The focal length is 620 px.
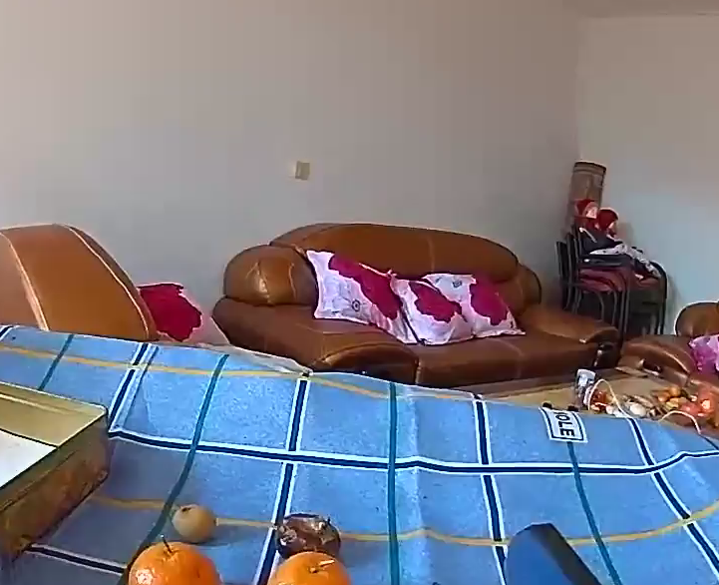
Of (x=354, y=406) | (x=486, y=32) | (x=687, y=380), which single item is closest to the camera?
(x=354, y=406)

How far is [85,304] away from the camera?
132.7 cm

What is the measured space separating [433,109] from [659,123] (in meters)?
1.837

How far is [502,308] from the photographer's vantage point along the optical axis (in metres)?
3.213

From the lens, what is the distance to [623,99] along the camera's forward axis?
4.251m

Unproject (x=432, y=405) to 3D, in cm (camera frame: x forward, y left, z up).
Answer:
(51.4, -6.3, -9.5)

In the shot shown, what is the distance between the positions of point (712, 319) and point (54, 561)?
12.832 feet

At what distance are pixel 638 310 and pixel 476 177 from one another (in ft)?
4.546

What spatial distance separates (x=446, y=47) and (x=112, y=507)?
3.701 metres

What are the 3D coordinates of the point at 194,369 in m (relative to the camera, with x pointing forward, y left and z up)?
(0.521, 0.144, -0.067)

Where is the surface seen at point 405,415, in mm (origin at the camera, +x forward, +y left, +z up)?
(499, -39, -101)

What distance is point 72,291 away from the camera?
133.9 centimetres

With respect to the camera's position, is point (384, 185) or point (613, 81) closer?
point (384, 185)

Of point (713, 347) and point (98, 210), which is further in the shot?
point (713, 347)

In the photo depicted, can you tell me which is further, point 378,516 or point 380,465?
point 380,465

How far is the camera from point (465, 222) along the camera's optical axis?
12.661ft

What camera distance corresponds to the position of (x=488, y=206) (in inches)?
156.41

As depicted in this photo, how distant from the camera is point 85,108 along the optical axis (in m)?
2.395

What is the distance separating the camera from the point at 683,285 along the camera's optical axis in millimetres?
3874

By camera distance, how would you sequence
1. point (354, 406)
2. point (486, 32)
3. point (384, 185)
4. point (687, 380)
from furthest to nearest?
point (486, 32) → point (384, 185) → point (687, 380) → point (354, 406)

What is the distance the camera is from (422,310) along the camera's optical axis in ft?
9.071

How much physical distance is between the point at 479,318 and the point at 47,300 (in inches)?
85.58

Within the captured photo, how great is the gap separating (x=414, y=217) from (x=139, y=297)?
2.370m
